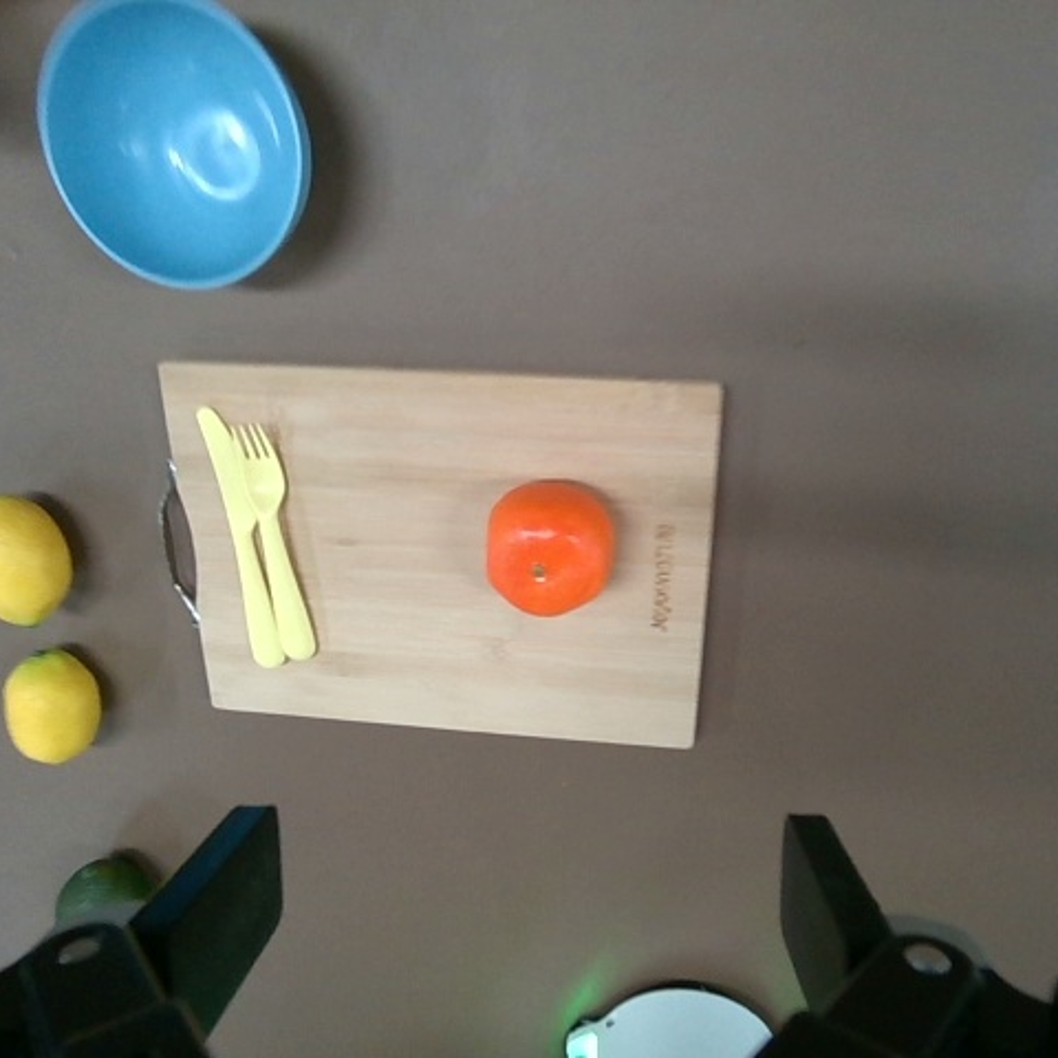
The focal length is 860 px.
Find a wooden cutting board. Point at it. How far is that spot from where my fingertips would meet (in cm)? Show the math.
Where the fingertips would meet: pixel (532, 861), depth ~ 16.4 cm
Wooden cutting board: pixel (400, 461), depth ~ 50.9 cm
Forward = object depth - fingertip depth = 50.9 - 16.4 = 34.5 cm
Right of the fingertips ~ -10.1 cm
Down from the fingertips ~ -10.8 cm
Straight-line distance = sqrt(forward**2 + right**2 + down**2) = sqrt(34.5**2 + (-10.1)**2 + (-10.8)**2) = 37.5 cm
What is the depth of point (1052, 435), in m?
0.480
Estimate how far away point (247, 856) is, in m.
0.139
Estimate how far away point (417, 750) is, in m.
0.596
